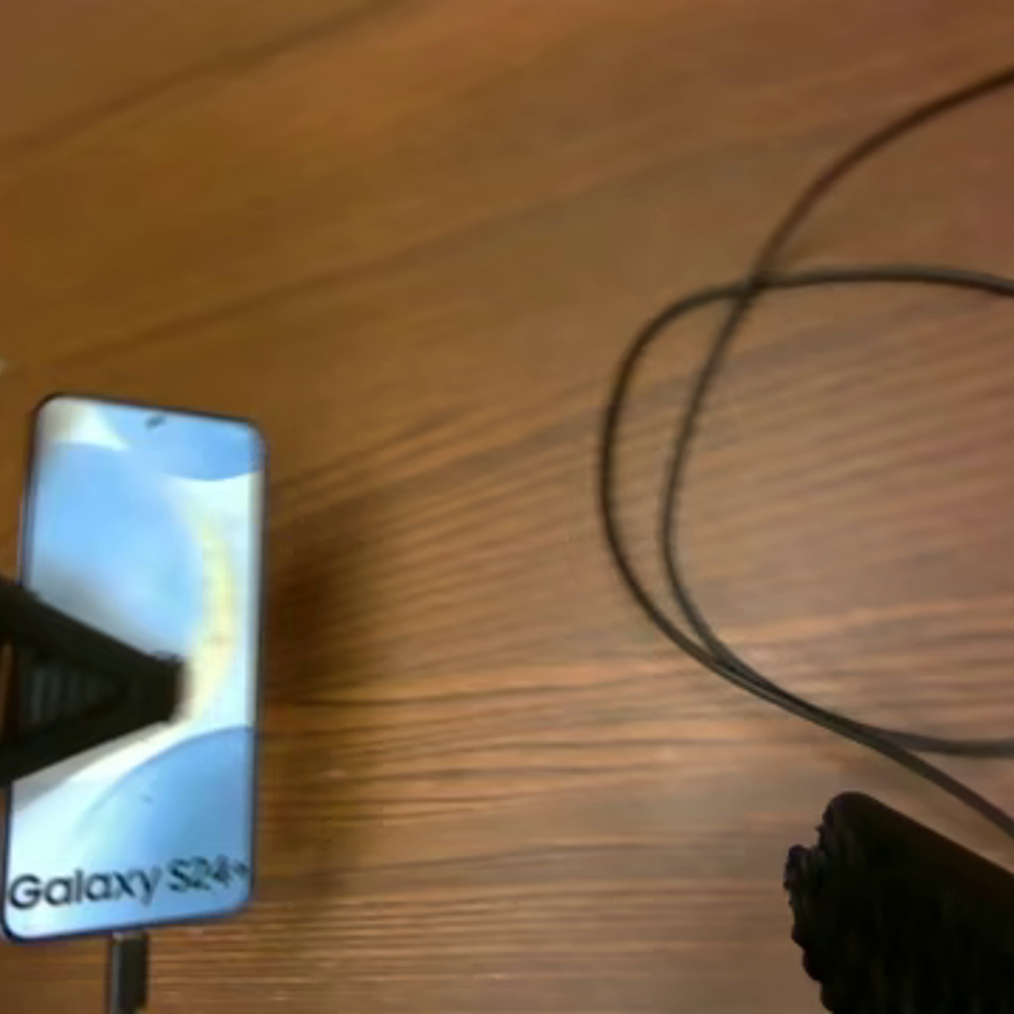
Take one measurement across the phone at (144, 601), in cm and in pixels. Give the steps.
Physical size ≈ 15.3 cm
Opposite edges: (123, 927), (157, 409)
Size in pixels = √((157 − 123)² + (927 − 409)²) = 519 px
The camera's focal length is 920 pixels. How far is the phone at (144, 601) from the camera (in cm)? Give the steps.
Distance from the camera = focal length × physical size ÷ size in pixels = 920 × 15.3 ÷ 519 = 27.1 cm
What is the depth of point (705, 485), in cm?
37.5
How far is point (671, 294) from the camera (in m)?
0.404
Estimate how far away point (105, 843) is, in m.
0.260
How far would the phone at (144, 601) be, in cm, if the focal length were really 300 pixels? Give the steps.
Distance from the camera = focal length × physical size ÷ size in pixels = 300 × 15.3 ÷ 519 = 8.8 cm
